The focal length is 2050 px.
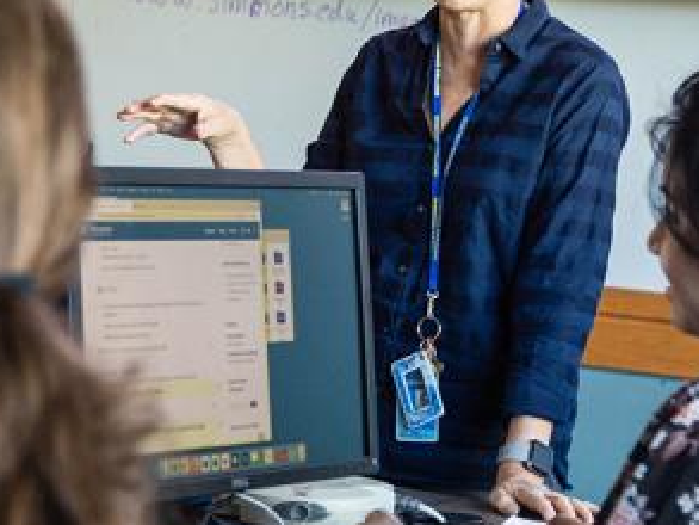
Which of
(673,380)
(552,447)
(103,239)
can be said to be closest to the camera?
(103,239)

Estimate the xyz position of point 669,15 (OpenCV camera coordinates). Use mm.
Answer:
(536, -415, 3447)

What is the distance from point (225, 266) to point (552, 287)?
567 millimetres

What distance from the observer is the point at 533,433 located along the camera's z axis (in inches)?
95.7

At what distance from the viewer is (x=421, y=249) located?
101 inches

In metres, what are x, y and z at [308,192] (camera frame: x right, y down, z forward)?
(-0.04, -0.07, 2.18)

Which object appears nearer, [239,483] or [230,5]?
[239,483]

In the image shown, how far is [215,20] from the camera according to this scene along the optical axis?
154 inches

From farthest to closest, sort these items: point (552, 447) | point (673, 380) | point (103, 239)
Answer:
point (673, 380) → point (552, 447) → point (103, 239)

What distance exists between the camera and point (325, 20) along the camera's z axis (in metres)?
3.77

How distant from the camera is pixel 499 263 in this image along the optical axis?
2.55m

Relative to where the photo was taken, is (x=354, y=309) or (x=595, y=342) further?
(x=595, y=342)

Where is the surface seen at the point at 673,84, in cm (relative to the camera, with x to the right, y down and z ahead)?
(54, -30, 343)

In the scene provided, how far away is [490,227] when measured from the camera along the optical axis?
2.54 meters

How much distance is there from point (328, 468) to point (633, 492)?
662mm

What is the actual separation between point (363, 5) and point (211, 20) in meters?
0.34

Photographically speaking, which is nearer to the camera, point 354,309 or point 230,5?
point 354,309

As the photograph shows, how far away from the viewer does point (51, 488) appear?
2.67ft

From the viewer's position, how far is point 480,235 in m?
2.53

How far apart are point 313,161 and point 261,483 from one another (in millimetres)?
733

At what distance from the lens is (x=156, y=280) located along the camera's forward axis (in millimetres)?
1975

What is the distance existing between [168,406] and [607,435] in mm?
1702

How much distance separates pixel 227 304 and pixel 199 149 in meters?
2.04
